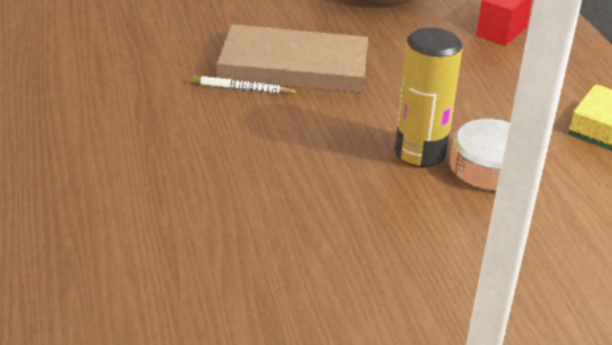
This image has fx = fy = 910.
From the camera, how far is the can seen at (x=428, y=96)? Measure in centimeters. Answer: 84.9 cm
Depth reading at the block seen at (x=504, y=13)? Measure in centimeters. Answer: 109.5 cm
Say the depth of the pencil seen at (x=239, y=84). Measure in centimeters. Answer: 100.2 cm
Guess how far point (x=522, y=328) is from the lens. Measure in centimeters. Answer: 72.8 cm
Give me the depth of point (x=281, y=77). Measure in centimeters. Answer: 101.2 cm
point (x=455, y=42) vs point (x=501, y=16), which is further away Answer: Point (x=501, y=16)
